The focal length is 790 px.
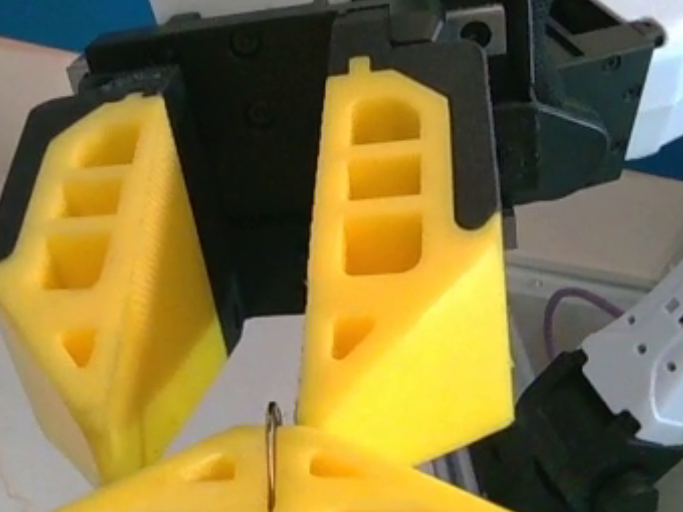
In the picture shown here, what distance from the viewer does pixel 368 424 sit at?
3.83 inches

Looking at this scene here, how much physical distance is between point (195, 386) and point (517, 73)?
0.298 feet

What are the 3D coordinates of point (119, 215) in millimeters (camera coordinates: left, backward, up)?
(34, -117, 6)

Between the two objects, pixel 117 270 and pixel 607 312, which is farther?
pixel 607 312

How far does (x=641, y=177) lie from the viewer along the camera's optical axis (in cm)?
78.6

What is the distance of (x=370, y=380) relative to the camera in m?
0.095

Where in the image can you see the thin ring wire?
[272, 428]

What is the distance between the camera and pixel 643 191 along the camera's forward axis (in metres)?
0.799

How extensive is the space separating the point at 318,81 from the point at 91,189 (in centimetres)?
5.1

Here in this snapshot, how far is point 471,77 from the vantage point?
0.124 m

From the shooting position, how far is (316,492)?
77mm

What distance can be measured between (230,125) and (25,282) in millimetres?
59

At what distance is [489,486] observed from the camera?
540 mm

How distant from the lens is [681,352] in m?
0.451

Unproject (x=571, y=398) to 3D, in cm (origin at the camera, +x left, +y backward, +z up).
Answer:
(-13.5, -49.3, -8.3)

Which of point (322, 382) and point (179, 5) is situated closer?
point (322, 382)

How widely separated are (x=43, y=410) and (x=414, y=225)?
0.057m

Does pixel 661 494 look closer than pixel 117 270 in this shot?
No
